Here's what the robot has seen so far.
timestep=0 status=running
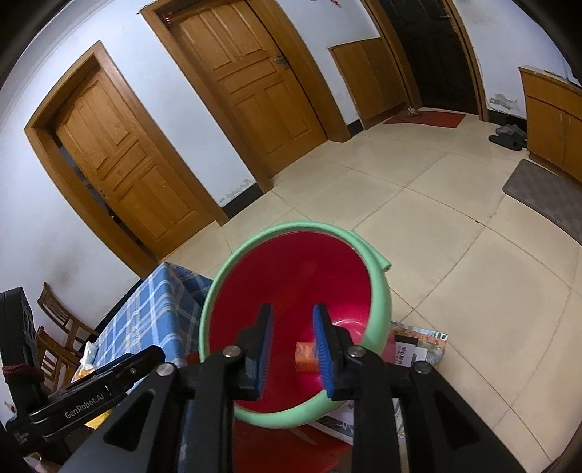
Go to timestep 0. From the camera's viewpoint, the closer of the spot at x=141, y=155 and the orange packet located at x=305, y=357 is the orange packet located at x=305, y=357.
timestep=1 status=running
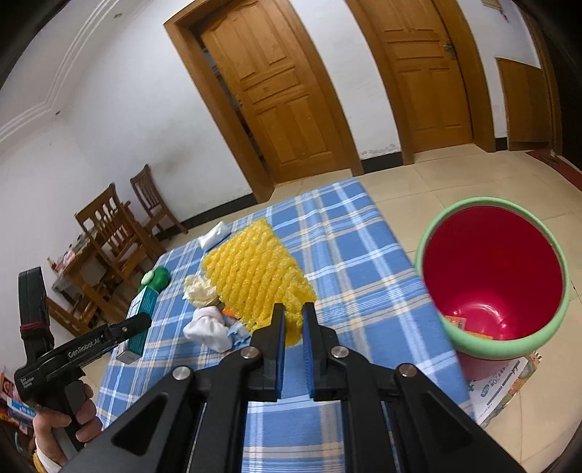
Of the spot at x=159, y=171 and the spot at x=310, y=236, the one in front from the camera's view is the spot at x=310, y=236.
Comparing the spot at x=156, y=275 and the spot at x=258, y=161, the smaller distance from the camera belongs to the spot at x=156, y=275.
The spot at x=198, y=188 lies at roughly 2.040 metres from the camera.
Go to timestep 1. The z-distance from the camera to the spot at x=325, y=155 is 1.856 metres.
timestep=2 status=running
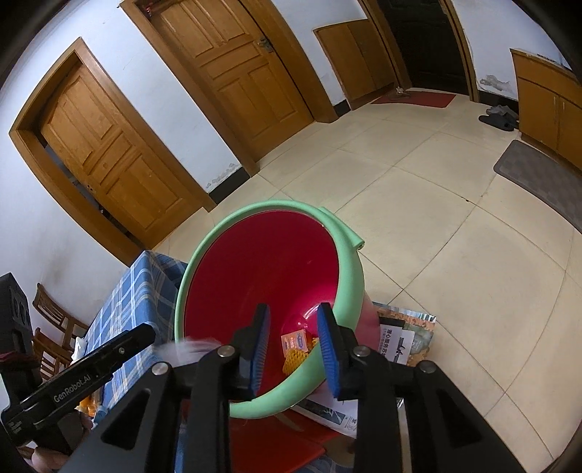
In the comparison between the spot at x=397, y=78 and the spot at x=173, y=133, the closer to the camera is the spot at x=173, y=133.
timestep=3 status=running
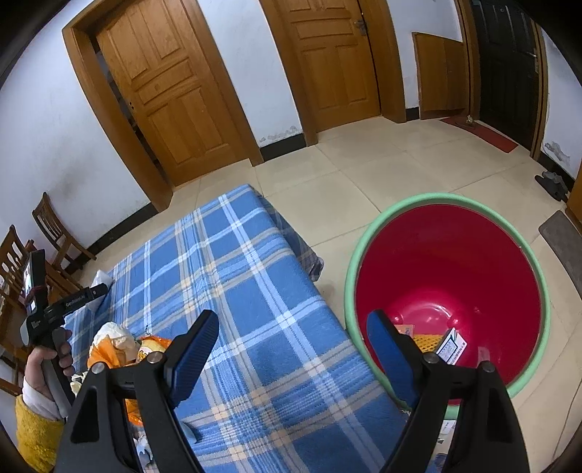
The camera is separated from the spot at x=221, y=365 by 0.165 metres.
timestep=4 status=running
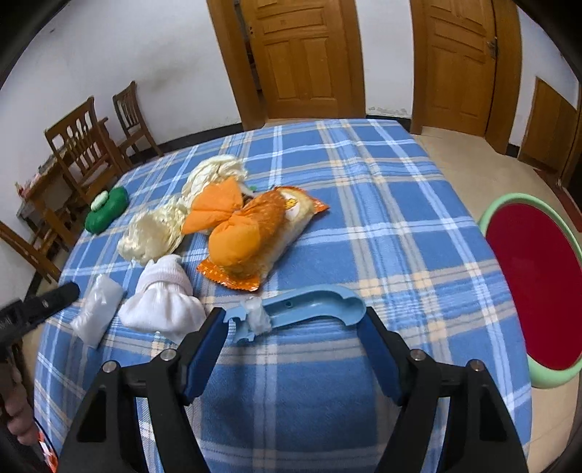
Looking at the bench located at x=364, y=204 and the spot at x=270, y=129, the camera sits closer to the bench located at x=364, y=204.
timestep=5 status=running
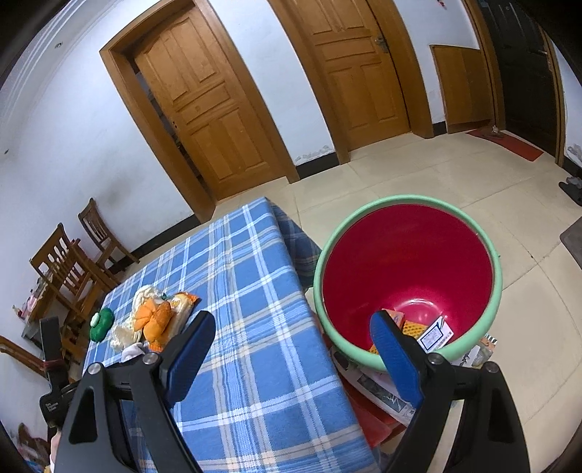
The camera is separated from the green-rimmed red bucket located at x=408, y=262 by 0.374 metres.
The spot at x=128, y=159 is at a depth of 1.437 metres.
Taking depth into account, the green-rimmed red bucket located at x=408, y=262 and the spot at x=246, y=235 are 0.298 metres apart.
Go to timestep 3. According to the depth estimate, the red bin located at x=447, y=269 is 0.305 metres from the camera.
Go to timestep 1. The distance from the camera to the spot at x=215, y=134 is 1.632 metres.
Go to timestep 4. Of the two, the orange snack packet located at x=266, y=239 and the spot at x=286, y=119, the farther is the spot at x=286, y=119.
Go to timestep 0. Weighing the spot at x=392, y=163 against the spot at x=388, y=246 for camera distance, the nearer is the spot at x=388, y=246.
